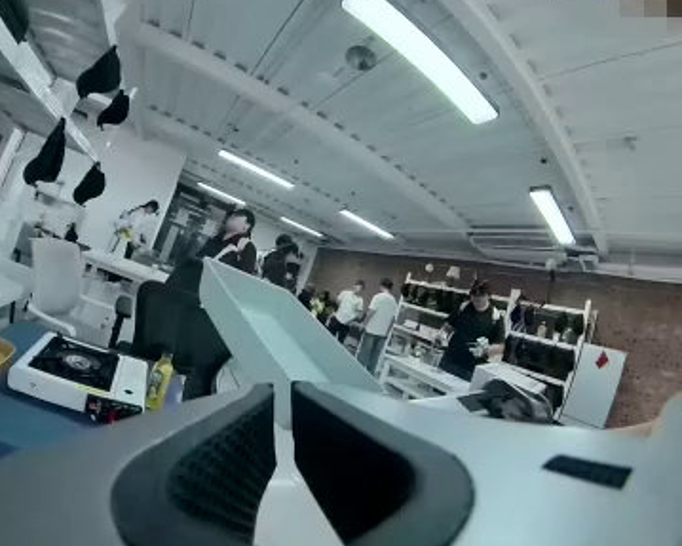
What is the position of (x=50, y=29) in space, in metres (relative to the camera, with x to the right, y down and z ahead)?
(-1.334, -1.157, 0.624)

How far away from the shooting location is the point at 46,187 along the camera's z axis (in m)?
3.01

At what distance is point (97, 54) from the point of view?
0.83 metres

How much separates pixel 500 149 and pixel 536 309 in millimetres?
2103

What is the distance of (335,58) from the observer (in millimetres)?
1896

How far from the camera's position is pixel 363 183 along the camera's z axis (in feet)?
13.26

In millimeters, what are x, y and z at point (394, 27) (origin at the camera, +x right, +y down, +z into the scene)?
(335, -1232, 1189)

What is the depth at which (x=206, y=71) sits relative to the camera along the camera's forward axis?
206.1 centimetres

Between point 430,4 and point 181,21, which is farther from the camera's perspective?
point 181,21

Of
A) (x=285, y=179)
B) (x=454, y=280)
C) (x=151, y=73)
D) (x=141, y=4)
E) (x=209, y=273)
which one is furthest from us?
(x=454, y=280)

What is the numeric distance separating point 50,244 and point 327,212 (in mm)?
4039

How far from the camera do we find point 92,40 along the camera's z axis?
73.3cm

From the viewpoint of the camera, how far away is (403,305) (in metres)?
4.82

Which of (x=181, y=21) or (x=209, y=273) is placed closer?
(x=209, y=273)

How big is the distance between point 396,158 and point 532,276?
2.64 meters

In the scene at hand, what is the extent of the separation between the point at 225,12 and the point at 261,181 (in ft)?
9.26

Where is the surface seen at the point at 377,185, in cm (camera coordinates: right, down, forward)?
(53.5, -122.1, 399.1)

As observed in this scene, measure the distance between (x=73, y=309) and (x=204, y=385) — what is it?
103.3 centimetres

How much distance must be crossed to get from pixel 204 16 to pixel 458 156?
106.00 inches

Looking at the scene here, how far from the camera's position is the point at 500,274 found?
425.0 cm

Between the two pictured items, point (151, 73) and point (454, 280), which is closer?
point (151, 73)

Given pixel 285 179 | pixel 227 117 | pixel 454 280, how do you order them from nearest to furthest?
pixel 227 117, pixel 285 179, pixel 454 280

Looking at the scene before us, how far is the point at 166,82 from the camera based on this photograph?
8.393 feet
